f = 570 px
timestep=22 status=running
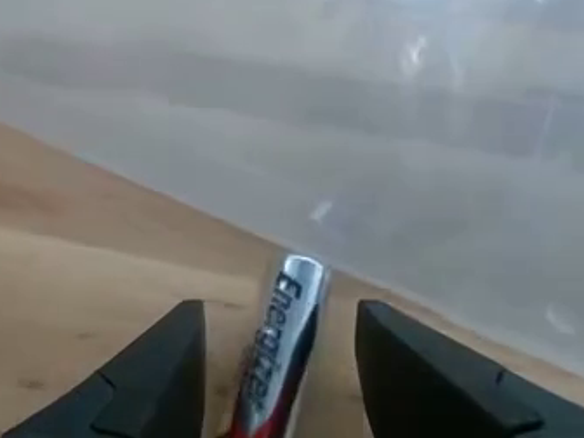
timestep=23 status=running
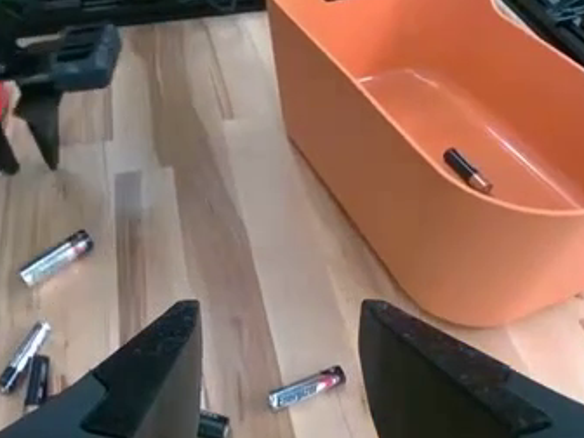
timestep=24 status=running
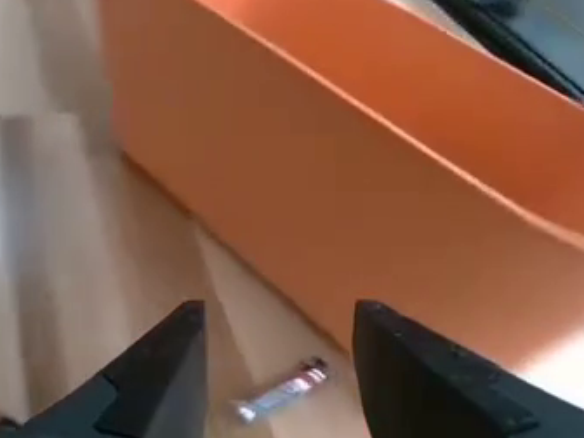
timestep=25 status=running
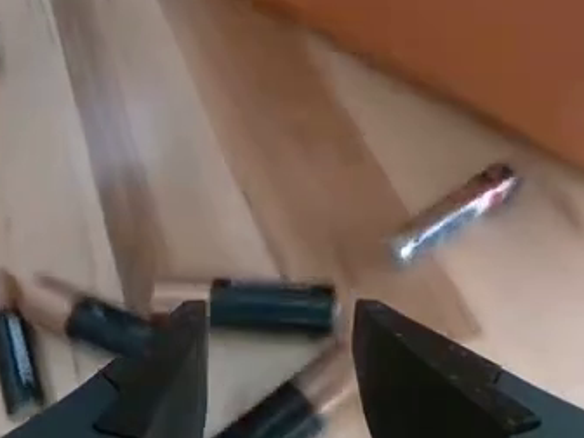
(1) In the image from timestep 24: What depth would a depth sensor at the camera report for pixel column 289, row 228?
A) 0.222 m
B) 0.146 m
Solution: A
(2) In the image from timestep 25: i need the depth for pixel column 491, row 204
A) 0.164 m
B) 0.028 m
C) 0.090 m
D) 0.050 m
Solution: A
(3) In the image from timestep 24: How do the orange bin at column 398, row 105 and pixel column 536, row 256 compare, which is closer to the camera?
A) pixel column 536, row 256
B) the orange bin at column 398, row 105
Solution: A
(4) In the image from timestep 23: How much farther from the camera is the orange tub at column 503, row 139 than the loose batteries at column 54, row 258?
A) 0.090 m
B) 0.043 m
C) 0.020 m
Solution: A
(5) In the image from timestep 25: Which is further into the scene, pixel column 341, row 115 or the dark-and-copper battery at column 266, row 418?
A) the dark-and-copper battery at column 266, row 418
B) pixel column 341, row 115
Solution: B
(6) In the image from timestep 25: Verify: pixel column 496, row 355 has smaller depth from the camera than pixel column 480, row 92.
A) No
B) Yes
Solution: B
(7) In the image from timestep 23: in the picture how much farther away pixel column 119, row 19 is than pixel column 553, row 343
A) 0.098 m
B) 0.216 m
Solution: B
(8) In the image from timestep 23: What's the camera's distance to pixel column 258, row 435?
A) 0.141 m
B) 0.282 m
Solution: B
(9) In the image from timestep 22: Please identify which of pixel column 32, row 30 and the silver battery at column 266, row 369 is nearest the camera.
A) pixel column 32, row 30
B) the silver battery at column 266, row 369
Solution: B
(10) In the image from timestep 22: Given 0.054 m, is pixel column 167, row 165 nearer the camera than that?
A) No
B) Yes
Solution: A
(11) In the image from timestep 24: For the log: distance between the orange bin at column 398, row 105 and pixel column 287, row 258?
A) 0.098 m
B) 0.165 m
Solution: B
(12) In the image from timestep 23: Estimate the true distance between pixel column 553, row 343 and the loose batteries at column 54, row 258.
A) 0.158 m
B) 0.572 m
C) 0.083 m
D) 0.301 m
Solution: D
